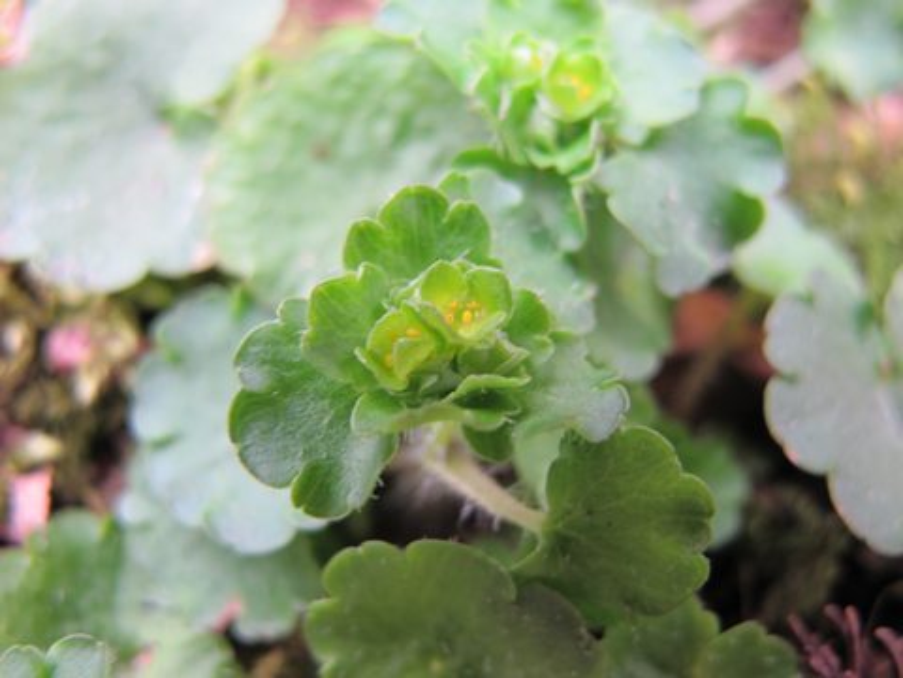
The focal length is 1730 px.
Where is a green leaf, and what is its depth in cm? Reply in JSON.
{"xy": [328, 157], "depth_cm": 9.5}
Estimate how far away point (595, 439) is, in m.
0.074
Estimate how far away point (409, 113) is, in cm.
9.5
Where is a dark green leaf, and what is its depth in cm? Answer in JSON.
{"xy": [202, 435], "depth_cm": 9.0}
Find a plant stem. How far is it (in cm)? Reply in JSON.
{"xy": [473, 477], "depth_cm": 8.3}
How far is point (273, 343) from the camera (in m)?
0.075
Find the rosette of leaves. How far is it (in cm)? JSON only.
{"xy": [409, 360], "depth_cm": 7.3}
